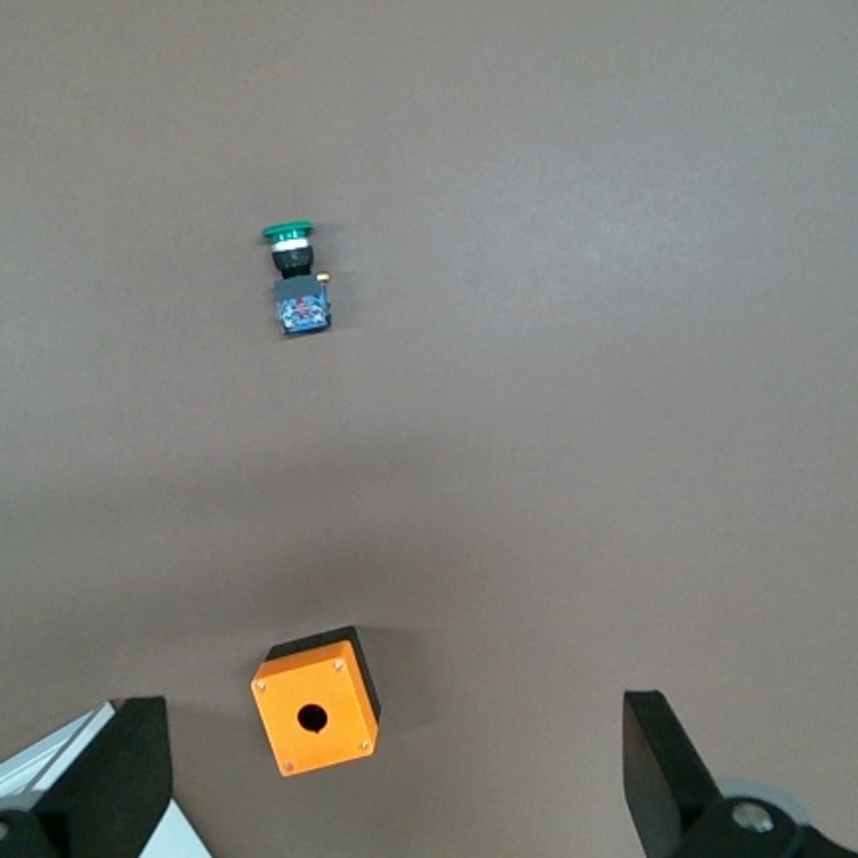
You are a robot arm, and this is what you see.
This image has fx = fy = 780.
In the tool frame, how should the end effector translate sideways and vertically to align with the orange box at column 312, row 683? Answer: left 83 millimeters and down 171 millimeters
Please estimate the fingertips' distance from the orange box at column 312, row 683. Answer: 422 millimeters
